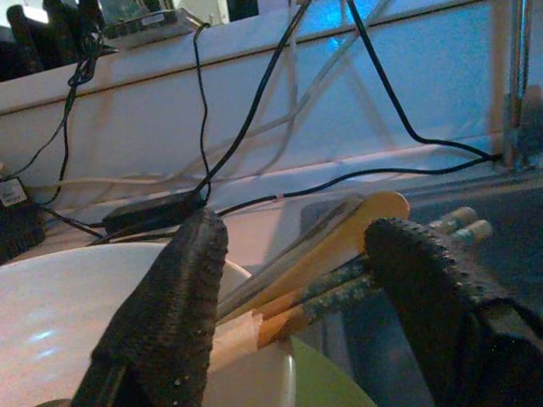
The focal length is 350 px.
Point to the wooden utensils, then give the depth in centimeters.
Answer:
[339,255], 11.7 centimeters

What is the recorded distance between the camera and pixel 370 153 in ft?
1.522

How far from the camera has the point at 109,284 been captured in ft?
0.577

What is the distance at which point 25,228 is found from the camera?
1.607 feet

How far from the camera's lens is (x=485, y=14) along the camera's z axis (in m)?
0.381

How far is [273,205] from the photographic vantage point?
45.2 centimetres

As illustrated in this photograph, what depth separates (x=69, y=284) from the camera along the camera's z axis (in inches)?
6.88

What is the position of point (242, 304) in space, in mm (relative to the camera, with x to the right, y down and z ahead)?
(-10, 34, 113)

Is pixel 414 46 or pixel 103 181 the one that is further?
pixel 103 181

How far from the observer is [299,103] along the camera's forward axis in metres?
0.443

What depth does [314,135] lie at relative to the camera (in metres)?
0.461

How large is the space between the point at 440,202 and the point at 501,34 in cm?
20.4

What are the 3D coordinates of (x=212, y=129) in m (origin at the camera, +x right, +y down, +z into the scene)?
(-0.081, -0.098, 0.461)

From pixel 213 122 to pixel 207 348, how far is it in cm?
41.7

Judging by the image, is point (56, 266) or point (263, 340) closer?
point (263, 340)

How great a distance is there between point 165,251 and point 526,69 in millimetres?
435

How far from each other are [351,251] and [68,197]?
0.534 m

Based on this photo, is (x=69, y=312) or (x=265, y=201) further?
(x=265, y=201)
